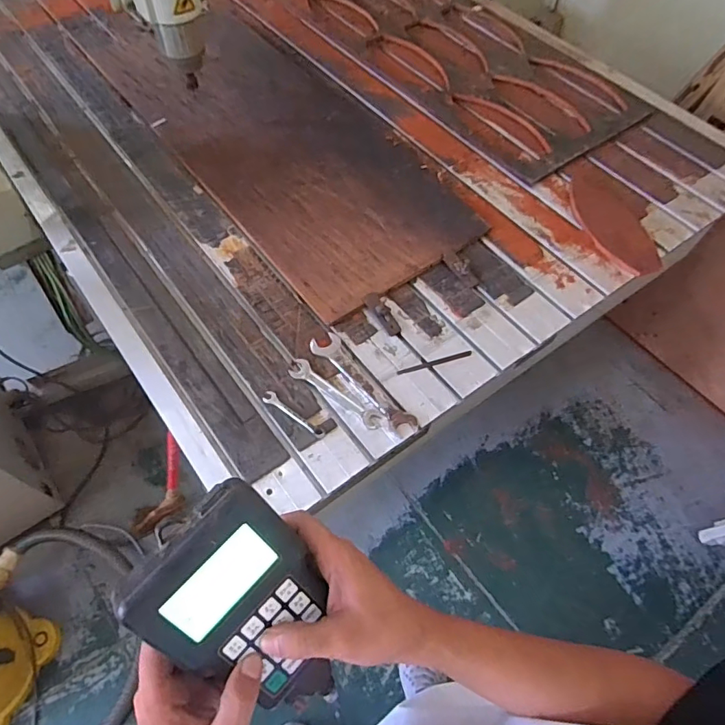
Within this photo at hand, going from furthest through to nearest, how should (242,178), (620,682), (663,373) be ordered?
(663,373), (242,178), (620,682)

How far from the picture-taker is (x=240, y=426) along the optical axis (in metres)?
0.861

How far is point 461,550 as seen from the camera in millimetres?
1497

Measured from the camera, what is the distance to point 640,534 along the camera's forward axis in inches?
61.18

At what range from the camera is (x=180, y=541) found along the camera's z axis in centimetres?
29.7

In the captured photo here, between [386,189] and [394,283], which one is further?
[386,189]

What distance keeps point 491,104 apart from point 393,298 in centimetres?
70.7

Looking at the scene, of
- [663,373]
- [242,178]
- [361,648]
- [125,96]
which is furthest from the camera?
[663,373]

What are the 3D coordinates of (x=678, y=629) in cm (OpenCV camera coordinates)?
(89.4, 76.0, 143.8)

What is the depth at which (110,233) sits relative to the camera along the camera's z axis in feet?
3.563

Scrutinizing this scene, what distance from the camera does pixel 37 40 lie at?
1.492 meters

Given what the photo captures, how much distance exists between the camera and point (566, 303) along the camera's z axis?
1054 millimetres

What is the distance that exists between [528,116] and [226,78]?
79.7cm

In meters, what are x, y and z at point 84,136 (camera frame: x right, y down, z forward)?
(-0.697, -0.561, 1.253)

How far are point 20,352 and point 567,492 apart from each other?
192.9 cm

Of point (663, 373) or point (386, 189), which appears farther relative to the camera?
point (663, 373)

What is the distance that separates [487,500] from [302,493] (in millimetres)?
937

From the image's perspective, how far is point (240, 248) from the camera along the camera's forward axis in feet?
3.543

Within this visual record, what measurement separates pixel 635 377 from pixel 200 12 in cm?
169.6

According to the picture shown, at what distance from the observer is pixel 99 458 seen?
1588mm

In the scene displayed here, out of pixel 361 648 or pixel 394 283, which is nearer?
pixel 361 648

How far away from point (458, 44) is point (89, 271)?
1.193 metres

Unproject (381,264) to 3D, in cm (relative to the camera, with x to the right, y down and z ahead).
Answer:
(3.7, -20.1, 106.4)
